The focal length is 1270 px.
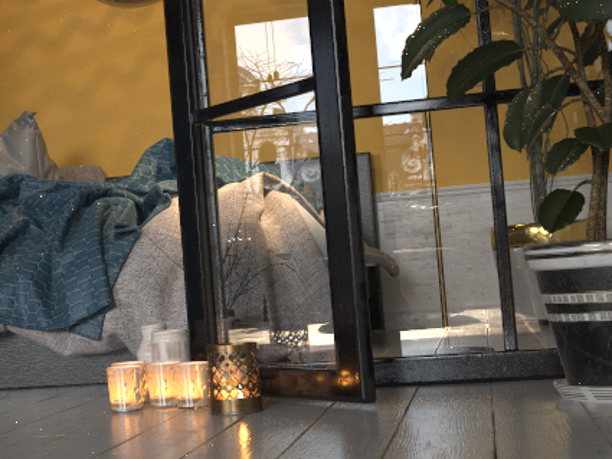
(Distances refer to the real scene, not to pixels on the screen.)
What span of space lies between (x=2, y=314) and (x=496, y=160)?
1415mm

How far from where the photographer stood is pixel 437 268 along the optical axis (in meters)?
2.96

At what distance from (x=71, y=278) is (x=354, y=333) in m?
1.16

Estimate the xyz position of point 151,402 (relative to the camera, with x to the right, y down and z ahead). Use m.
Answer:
(-0.34, 0.38, 2.78)

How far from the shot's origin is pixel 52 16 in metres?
5.86

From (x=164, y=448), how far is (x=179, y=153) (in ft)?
3.52

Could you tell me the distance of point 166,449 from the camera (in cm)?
210

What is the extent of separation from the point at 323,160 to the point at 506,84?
573 mm

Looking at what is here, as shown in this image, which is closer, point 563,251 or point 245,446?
point 245,446

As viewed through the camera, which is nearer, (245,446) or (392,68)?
(245,446)

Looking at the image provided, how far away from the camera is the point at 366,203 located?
9.79 ft

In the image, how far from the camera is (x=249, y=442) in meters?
2.12

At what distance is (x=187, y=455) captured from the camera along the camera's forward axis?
2.01 m

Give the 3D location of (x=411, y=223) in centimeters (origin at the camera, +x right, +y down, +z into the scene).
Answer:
(24, -1, 297)

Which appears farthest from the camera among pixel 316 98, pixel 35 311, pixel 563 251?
pixel 35 311

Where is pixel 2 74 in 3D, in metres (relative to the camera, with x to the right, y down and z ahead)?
(-1.43, -0.74, 5.89)

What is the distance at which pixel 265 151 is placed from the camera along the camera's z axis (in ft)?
9.11

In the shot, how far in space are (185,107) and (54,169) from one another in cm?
215

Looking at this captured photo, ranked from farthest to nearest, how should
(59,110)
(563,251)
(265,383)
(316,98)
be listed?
(59,110)
(265,383)
(316,98)
(563,251)

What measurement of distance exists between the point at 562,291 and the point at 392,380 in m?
0.63

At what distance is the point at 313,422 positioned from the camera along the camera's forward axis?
93.2 inches

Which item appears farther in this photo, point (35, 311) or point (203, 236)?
point (35, 311)

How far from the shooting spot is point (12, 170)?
489 centimetres
